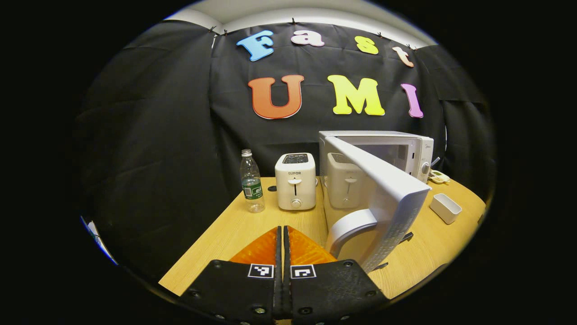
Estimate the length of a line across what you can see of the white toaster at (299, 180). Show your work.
Actual size ~ 11.2 cm
Edges: (276, 182), (315, 180)
Apparent size = sqrt((315 - 276)**2 + (182 - 180)**2) = 39 px
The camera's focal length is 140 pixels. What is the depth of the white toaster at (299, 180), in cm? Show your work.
Depth = focal length * actual size / apparent size = 140 * 11.2 / 39 = 40.2 cm
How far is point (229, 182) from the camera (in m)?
0.804
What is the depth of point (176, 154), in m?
0.527
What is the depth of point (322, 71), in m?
0.654
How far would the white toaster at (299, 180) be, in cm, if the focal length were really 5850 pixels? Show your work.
Depth = focal length * actual size / apparent size = 5850 * 11.2 / 39 = 1680.0 cm
